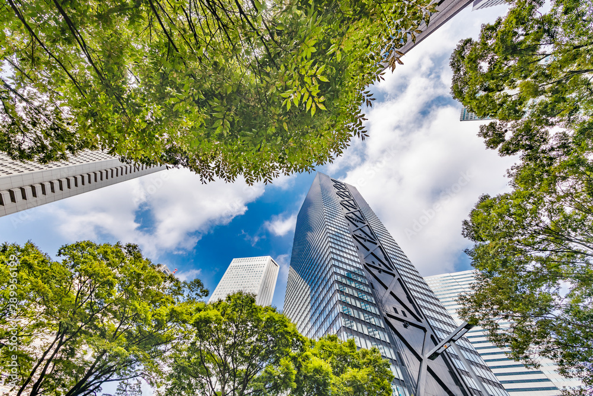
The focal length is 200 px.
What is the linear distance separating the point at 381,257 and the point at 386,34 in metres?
44.4

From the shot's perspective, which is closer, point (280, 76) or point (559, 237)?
point (280, 76)

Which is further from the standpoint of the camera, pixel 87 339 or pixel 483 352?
pixel 483 352

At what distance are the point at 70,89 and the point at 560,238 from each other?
1454 centimetres

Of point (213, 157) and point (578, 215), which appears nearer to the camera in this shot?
point (213, 157)

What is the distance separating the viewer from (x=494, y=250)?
859 centimetres

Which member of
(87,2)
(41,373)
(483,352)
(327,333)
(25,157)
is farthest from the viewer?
(483,352)

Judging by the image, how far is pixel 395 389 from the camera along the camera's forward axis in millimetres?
19047

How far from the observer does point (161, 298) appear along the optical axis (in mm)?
8812

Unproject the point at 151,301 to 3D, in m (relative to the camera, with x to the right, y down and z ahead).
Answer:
(-6.15, 4.40, 8.60)

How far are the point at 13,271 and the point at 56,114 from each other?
284 inches

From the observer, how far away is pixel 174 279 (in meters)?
9.66

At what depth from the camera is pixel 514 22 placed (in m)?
6.57

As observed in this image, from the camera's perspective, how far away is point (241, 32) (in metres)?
3.25

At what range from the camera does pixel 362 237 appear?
4694cm

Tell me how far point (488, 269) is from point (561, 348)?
2837mm

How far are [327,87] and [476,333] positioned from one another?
10805 centimetres

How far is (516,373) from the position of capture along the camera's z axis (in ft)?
206

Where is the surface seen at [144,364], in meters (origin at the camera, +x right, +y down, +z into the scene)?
(-5.70, 6.25, 7.60)

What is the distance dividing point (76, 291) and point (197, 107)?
982cm

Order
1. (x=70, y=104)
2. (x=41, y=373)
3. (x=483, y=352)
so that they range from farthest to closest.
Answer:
(x=483, y=352), (x=41, y=373), (x=70, y=104)

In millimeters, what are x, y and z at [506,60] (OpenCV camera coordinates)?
(7202, -4693, 6945)

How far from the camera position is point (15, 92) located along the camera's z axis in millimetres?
3994
